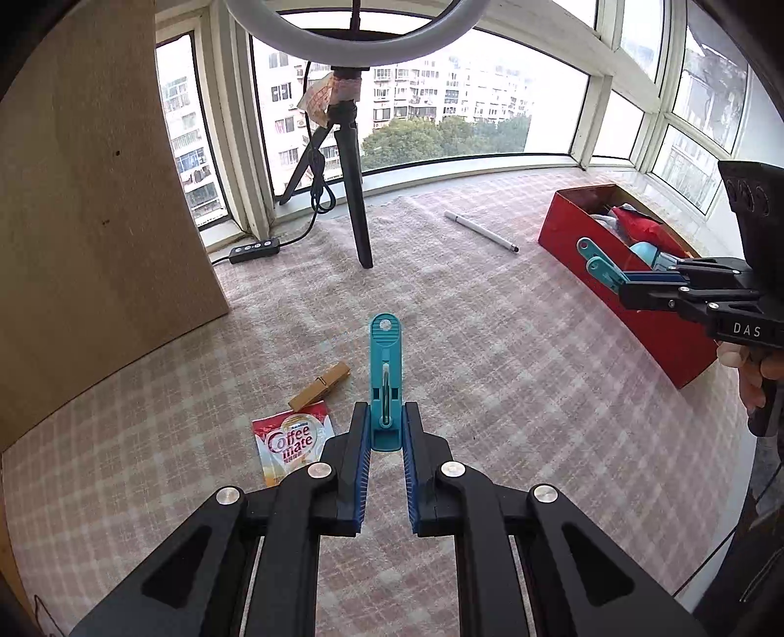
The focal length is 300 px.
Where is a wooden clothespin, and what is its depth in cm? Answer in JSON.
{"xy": [320, 386], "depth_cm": 23.6}
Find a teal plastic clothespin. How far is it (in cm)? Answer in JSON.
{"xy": [385, 378], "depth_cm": 11.5}
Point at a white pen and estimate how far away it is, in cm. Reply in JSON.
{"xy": [483, 232], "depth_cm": 38.6}
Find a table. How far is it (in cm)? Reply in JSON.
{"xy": [490, 368], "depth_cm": 26.3}
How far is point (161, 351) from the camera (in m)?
0.262
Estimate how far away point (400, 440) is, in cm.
11.4
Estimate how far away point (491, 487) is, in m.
0.069
